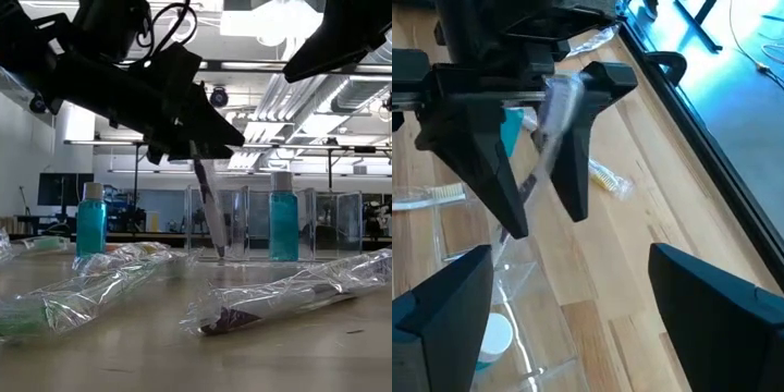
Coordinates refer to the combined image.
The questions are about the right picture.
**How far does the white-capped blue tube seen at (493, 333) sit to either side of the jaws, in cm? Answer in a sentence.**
Measured sideways from the fingers, the position of the white-capped blue tube seen at (493, 333) is 4 centimeters to the left.

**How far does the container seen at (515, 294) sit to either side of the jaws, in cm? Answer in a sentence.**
Measured sideways from the fingers, the position of the container seen at (515, 294) is 4 centimeters to the left.

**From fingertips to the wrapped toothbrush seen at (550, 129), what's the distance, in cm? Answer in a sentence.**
The distance separating the wrapped toothbrush seen at (550, 129) from the fingertips is 13 centimeters.

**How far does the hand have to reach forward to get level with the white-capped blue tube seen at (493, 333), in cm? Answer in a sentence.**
The forward offset of the white-capped blue tube seen at (493, 333) from the gripper's fingertips along the gripper's axis is 6 centimeters.

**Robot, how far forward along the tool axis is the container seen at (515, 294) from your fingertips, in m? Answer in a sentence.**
To be level with the container seen at (515, 294), the gripper must still advance 0.16 meters.

